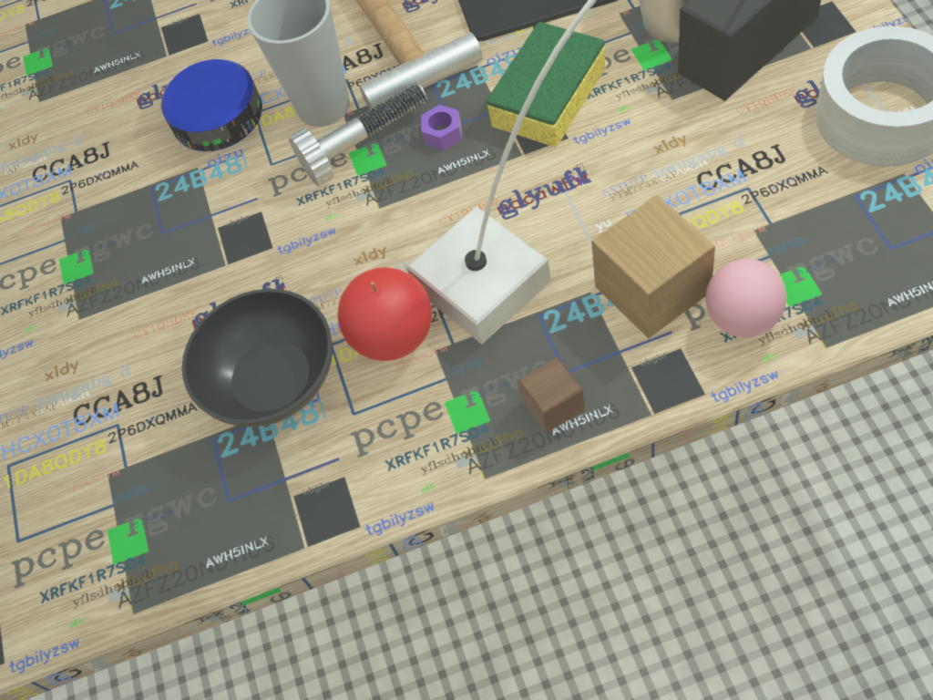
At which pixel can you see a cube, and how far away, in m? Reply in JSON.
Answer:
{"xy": [551, 395], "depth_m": 0.771}

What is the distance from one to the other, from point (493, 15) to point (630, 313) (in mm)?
347

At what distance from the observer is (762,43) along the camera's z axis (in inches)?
35.59

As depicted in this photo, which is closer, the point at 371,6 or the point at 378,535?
the point at 378,535

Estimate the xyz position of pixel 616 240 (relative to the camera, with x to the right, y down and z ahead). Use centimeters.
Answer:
(10.9, -8.0, 79.3)

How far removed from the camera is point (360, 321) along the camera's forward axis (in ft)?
2.611

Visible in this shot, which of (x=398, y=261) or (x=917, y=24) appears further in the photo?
(x=917, y=24)

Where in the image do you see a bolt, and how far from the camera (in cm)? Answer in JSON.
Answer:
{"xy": [351, 133], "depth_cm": 92.4}

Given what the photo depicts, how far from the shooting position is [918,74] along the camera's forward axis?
88.2 cm

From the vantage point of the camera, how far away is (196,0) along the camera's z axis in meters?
1.083

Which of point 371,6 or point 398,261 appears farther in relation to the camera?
point 371,6

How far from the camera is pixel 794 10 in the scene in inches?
35.82

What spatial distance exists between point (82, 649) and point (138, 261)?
329mm

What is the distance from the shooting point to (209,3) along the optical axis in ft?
3.539

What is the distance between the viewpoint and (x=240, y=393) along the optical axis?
0.844m

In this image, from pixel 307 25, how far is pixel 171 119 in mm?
146

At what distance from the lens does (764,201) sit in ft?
2.842

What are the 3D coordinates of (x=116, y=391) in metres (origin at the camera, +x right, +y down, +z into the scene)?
(-0.278, 0.033, 0.867)

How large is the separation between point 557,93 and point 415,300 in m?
0.235
